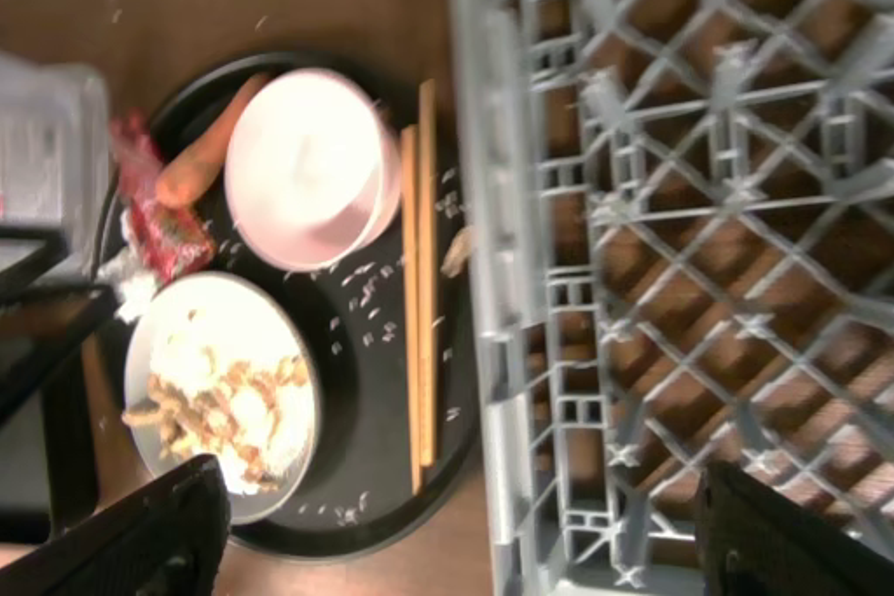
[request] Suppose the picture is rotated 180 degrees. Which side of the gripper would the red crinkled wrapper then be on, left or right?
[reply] right
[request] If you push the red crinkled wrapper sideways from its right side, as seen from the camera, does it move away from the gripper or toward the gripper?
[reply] away from the gripper
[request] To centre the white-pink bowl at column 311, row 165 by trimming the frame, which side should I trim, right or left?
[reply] right
